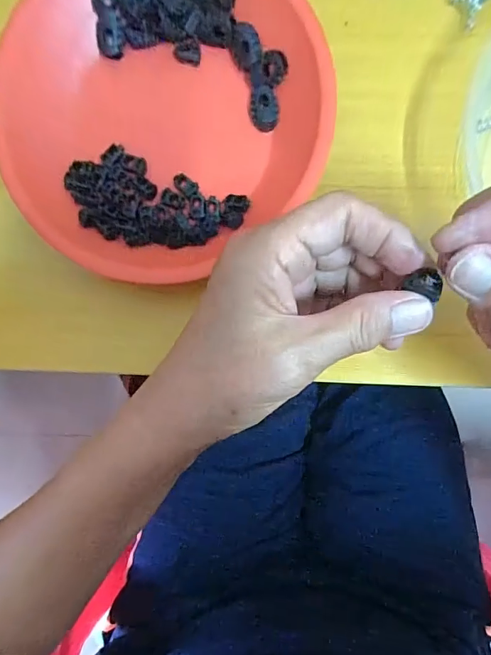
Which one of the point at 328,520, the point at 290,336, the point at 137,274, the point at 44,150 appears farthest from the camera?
the point at 328,520

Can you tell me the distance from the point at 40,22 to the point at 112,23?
0.041 m

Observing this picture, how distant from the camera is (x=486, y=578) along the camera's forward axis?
357 millimetres

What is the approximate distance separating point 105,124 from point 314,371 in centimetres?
22.4

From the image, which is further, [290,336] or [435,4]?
[435,4]

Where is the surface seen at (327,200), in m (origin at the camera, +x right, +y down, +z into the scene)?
(0.033, -0.045, 0.176)

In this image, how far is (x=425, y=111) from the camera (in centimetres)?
29.2

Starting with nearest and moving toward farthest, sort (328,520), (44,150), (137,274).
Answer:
(137,274)
(44,150)
(328,520)

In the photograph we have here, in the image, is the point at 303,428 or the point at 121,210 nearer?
the point at 121,210

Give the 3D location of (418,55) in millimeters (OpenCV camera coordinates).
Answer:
(108, -159, 298)

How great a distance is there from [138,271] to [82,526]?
147mm

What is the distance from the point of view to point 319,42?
277 millimetres

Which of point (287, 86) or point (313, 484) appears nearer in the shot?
point (287, 86)

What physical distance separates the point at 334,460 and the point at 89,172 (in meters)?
0.303

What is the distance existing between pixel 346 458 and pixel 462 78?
0.295 metres

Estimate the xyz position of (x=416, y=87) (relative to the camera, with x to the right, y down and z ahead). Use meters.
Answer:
(0.107, -0.140, 0.295)

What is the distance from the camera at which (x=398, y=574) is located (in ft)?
1.109

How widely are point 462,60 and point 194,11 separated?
164mm

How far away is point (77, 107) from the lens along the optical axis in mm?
302

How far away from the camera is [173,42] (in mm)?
305

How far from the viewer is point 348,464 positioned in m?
0.386

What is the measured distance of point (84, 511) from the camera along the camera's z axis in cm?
19.9

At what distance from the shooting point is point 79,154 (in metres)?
0.297
